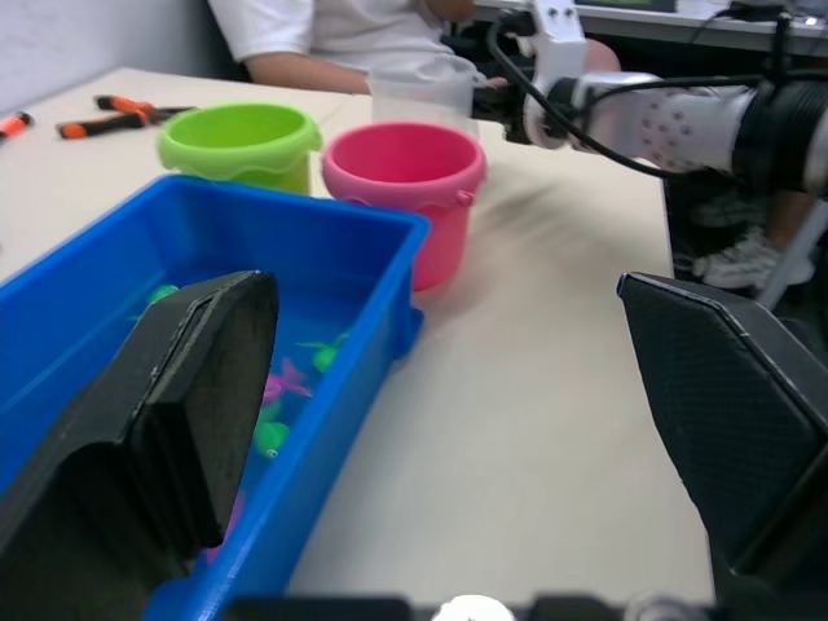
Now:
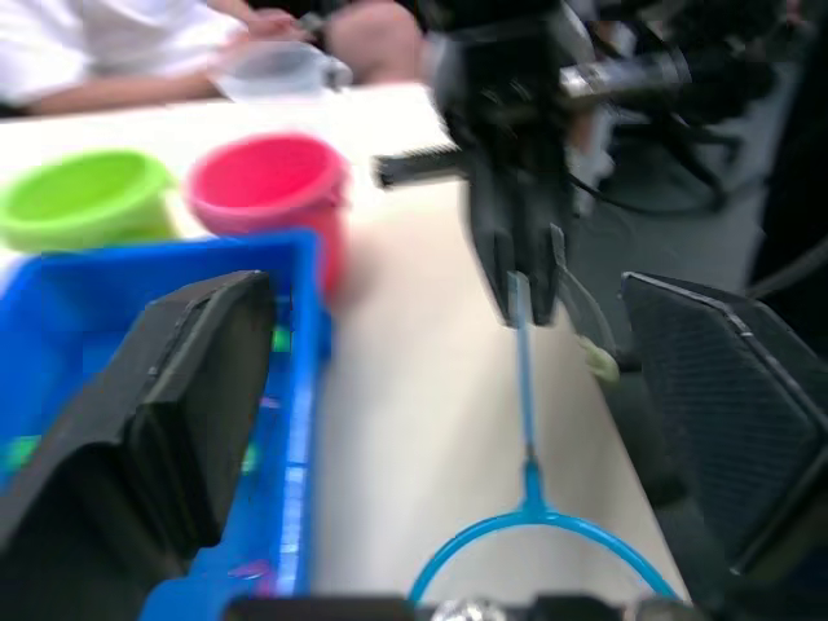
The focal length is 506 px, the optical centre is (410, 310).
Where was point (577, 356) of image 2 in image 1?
hidden
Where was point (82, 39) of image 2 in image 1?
[307, 23]
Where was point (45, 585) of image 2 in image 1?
on the gripper
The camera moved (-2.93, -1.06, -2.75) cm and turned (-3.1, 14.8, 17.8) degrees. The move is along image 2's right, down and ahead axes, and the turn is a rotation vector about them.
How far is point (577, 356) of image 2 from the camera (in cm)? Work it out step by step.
In image 1: hidden, so can't triangulate
Estimated depth ≈ 33.7 cm
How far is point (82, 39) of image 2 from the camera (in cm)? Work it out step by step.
In image 1: (307, 23)
Lens distortion: too large to triangulate
Estimated depth ≈ 87.8 cm
